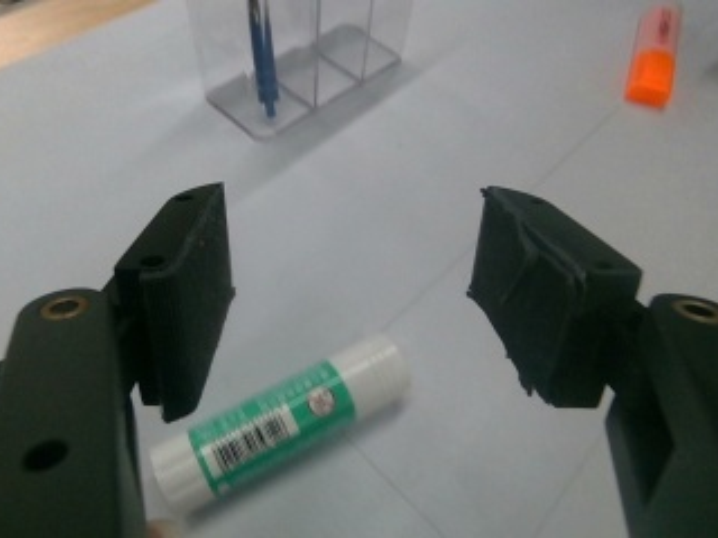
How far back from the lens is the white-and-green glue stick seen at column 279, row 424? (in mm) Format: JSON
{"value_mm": 167}
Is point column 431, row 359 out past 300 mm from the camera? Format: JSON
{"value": false}
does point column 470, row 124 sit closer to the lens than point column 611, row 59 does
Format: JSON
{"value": true}
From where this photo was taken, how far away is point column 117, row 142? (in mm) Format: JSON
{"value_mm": 268}
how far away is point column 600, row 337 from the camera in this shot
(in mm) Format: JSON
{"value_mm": 86}
